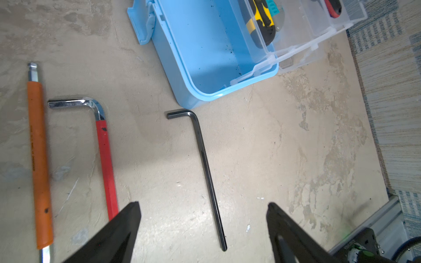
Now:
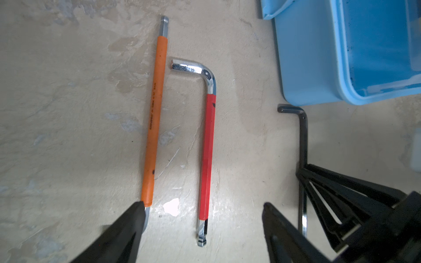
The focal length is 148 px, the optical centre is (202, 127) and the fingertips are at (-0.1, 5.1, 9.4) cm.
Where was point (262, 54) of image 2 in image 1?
[150, 72]
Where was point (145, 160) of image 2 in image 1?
[35, 202]
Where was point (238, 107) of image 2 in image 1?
[135, 124]
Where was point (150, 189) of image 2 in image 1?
[46, 229]
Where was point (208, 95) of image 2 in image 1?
[96, 122]
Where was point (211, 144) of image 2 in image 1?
[109, 166]
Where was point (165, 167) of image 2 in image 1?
[65, 201]
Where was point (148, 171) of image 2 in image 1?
[39, 211]
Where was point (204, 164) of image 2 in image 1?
[106, 186]
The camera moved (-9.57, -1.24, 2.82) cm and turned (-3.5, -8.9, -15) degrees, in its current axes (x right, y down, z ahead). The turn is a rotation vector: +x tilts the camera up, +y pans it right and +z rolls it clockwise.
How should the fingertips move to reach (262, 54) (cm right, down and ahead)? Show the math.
Same point in image 1: (150, 72)
Lens distortion: small
With the camera's turn undone = (150, 72) rotated by (3.5, 8.9, 15) degrees = (190, 55)
Parallax in x = 190 - 262 = -72 px
Pixels from centre = 190 - 202 = -12 px
Depth = (focal length * move right - pixels from centre * move ahead) / parallax = (148 * (-9.57) - (-12) * 2.82) / (-72) = (-1416.36 - (-33.84)) / (-72) = -1382.52 / (-72) = 19.2 cm
Right of the camera ~ 7.9 cm
Down from the camera ~ -8.9 cm
From the fingertips = (right, down, depth) - fingertips = (7.9, -8.9, 19.2) - (-0.1, 5.1, 9.4) = (8.0, -14.0, 9.8) cm
Is that point where the fingertips would close? no
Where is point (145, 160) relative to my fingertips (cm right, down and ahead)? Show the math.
Same point in image 1: (35, 202)
Lens distortion: small
With the camera's turn undone = (35, 202) rotated by (3.5, 8.9, 15) degrees = (72, 146)
Parallax in x = 72 - 145 = -73 px
Pixels from centre = 72 - 202 = -130 px
Depth = (focal length * move right - pixels from centre * move ahead) / parallax = (148 * (-9.57) - (-130) * 2.82) / (-73) = (-1416.36 - (-366.6)) / (-73) = -1049.76 / (-73) = 14.4 cm
Right of the camera = (x - centre x) * depth / focal length = (145 - 202) * 14.4 / 148 = -5.5 cm
Down from the camera = (y - centre y) * depth / focal length = (160 - 127) * 14.4 / 148 = 3.2 cm
From the fingertips = (right, down, depth) - fingertips = (-5.5, 3.2, 14.4) - (-0.1, 5.1, 9.4) = (-5.4, -1.9, 5.0) cm
Is that point where the fingertips would close? no
